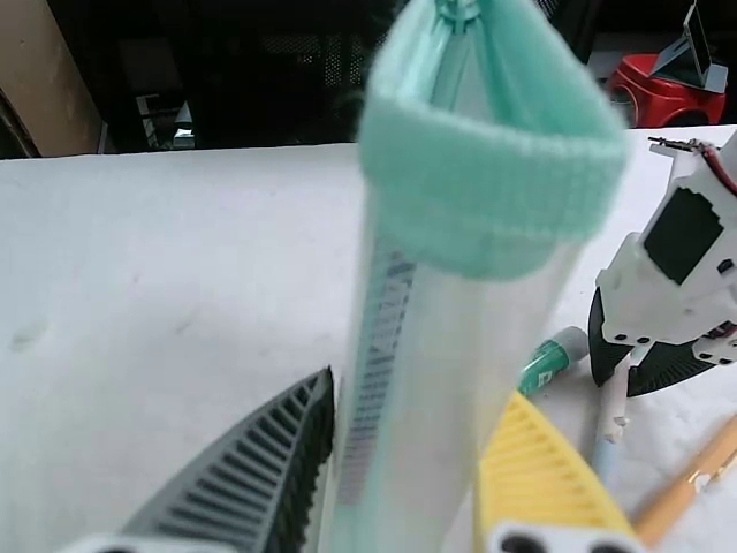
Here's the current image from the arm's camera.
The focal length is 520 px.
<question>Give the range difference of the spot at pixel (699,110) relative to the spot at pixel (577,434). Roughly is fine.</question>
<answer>126cm</answer>
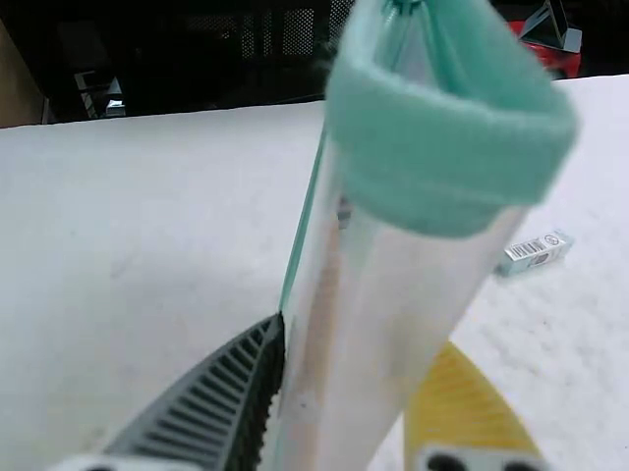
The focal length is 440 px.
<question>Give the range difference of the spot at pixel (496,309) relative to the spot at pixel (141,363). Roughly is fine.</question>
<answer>4cm</answer>
